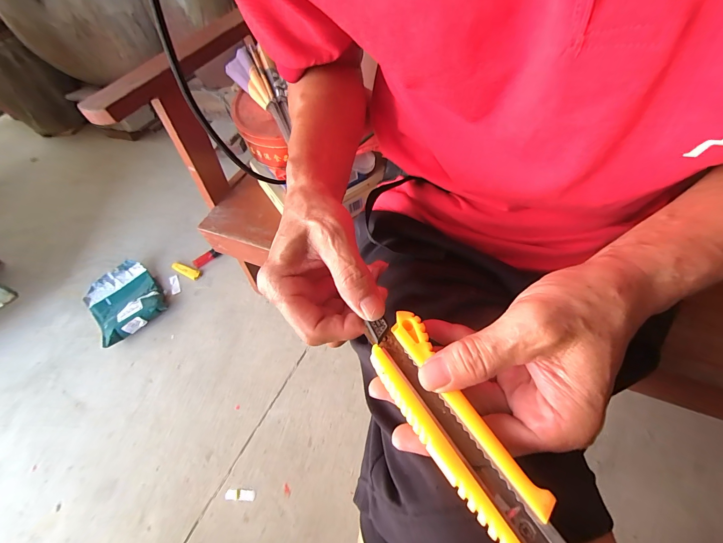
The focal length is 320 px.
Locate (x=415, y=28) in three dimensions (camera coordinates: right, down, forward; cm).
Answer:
(3.3, -14.6, 19.3)

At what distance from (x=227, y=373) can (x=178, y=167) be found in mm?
1150

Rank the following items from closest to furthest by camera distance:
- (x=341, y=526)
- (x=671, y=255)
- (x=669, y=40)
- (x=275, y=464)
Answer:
1. (x=669, y=40)
2. (x=671, y=255)
3. (x=341, y=526)
4. (x=275, y=464)

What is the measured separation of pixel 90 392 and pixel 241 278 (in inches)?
19.54

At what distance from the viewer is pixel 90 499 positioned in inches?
28.18

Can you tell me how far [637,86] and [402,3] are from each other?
0.14m

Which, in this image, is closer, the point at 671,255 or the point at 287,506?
the point at 671,255

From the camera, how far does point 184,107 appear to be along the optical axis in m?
0.62

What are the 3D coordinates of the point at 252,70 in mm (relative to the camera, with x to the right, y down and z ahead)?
(-189, -348, 554)

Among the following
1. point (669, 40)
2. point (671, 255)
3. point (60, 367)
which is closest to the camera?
point (669, 40)

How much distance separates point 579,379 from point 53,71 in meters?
2.58

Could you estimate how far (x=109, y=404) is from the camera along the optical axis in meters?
0.86

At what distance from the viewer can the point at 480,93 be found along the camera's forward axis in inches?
9.03

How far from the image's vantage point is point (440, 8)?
0.578 feet

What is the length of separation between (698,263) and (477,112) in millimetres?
172

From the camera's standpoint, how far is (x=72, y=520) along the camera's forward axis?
691mm

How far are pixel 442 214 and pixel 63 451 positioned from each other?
1.05 m

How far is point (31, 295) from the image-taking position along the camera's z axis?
102.3 centimetres

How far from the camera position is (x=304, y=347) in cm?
91.4

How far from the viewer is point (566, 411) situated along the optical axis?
0.16m

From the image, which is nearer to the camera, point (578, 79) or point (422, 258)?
point (578, 79)

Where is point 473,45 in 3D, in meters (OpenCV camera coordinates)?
(0.067, -0.134, 0.190)

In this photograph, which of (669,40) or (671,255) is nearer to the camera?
(669,40)
